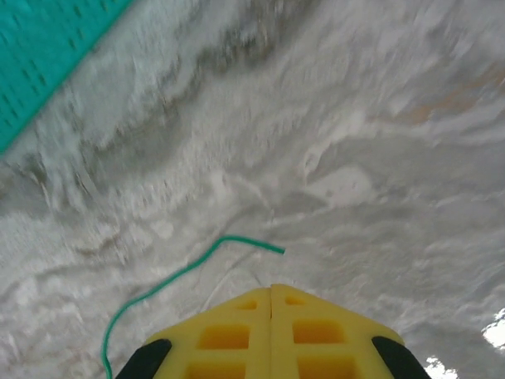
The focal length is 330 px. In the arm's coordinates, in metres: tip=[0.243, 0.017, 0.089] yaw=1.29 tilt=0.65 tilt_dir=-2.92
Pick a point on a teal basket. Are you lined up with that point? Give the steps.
Teal basket: at (54, 21)
Where the gripper would land if lowered vertically: (321, 264)
Error right in the image ≈ -0.153 m
Error up in the image ≈ 0.147 m
Image right, in the arm's axes = (cos(yaw), sin(yaw)) = (cos(1.29), sin(1.29)) = (0.277, 0.961)
Image up, in the arm's axes = (-sin(yaw), cos(yaw)) = (-0.961, 0.277)
Move = error right × image right + error up × image up = -0.153 × (0.277, 0.961) + 0.147 × (-0.961, 0.277) = (-0.184, -0.106) m
Target = tip + move = (0.243, 0.017) + (-0.184, -0.106) = (0.059, -0.089) m
Distance to move = √((-0.184)² + (-0.106)²) = 0.212 m
Lined up (within 0.02 m)? 0.212 ≥ 0.02, so no
